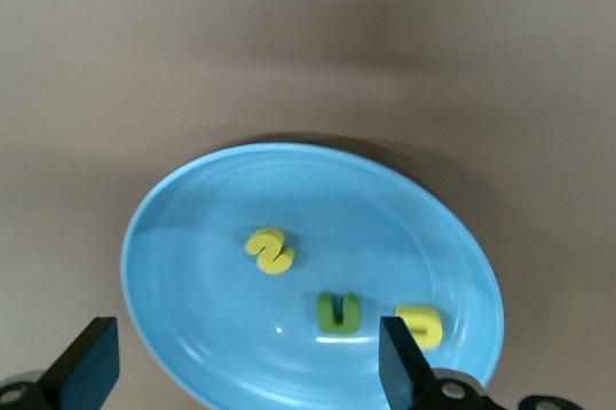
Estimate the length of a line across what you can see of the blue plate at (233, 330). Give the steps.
True size ≈ 18.9 cm
Edge pixels: (123, 285), (497, 285)
Apparent size = 497 - 123 = 374 px
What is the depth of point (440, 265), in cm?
21.5
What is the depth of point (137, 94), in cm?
22.2
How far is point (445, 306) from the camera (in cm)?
22.4
